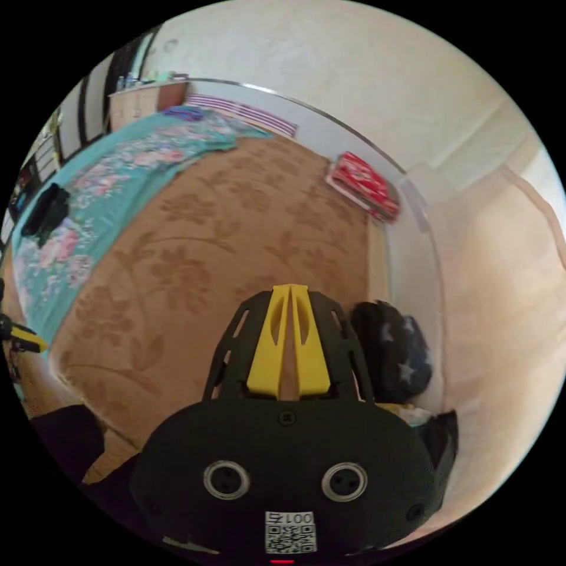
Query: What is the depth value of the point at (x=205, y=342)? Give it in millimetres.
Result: 392
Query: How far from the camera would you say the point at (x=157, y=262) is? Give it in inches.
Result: 16.1
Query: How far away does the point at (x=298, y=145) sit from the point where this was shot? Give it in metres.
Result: 1.085
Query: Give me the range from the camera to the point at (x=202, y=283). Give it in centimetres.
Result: 44.5
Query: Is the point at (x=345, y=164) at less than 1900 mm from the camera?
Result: Yes.
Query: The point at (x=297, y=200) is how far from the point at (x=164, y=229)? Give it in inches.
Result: 23.7
